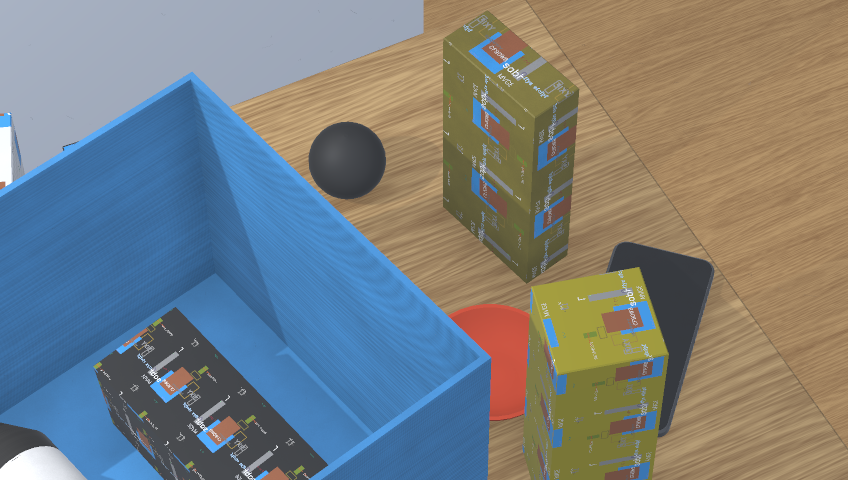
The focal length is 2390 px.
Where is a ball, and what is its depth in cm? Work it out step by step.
Position in the image: (347, 160)
Edges: (309, 160), (385, 160)
Size in the image = 385 − 309 = 76 px
True size ≈ 5.6 cm
Depth = focal length × true size ÷ size in the image = 2390 × 5.6 ÷ 76 = 176.1 cm
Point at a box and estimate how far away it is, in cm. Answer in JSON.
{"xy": [508, 145], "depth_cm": 165.1}
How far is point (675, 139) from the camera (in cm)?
286.5
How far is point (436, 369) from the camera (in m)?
1.513
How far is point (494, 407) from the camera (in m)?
1.681
